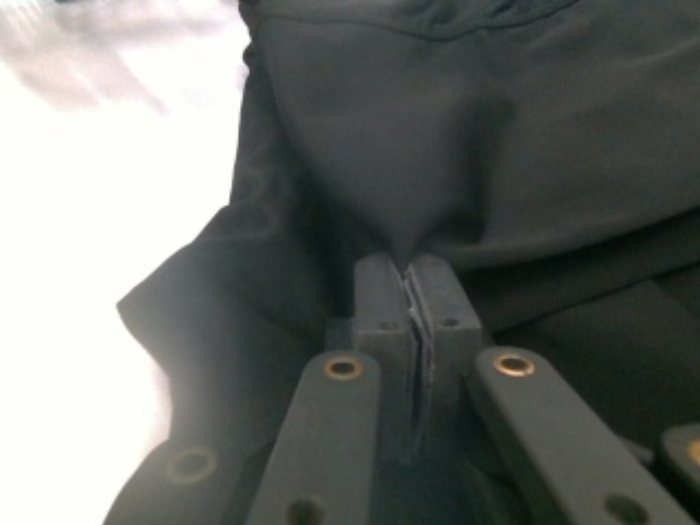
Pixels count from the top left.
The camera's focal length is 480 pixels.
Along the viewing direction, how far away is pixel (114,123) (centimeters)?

Looks like 19.9 centimeters.

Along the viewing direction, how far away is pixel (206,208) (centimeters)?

Looks like 16.8 centimeters.

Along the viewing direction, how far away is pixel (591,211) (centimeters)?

Looks like 13.2 centimeters.

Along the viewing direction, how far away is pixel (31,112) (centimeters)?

Looks like 20.9 centimeters.

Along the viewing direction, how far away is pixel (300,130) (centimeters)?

Looks like 16.9 centimeters.

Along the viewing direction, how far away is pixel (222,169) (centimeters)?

Looks like 17.7 centimeters.

